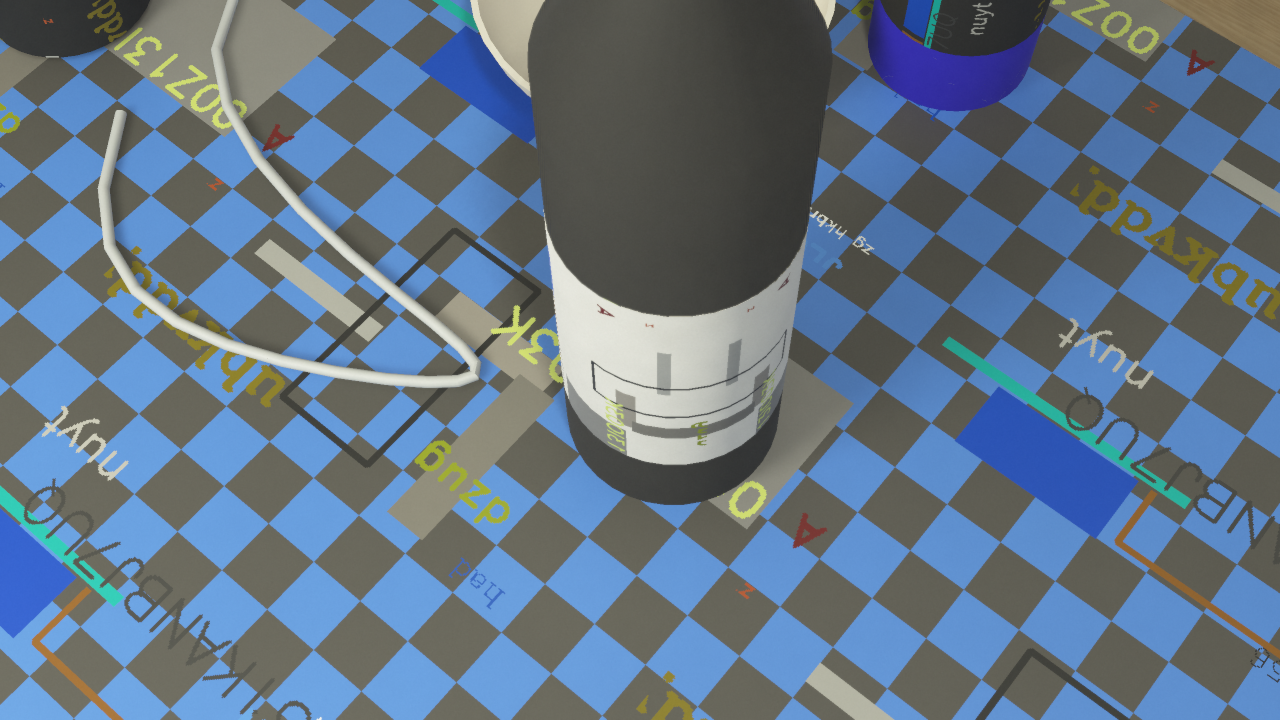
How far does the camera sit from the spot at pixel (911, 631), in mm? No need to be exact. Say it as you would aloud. Six hundred twenty-eight millimetres.
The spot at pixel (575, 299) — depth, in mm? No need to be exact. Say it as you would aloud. Five hundred thirty-eight millimetres.
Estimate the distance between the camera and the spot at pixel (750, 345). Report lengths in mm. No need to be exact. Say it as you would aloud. Five hundred forty-nine millimetres.
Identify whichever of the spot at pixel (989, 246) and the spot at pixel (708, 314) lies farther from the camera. The spot at pixel (989, 246).
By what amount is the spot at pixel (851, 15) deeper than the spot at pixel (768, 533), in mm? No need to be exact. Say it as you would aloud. One hundred twenty-one millimetres.
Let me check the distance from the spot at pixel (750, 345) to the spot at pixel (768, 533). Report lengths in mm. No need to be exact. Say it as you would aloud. One hundred twenty-four millimetres.
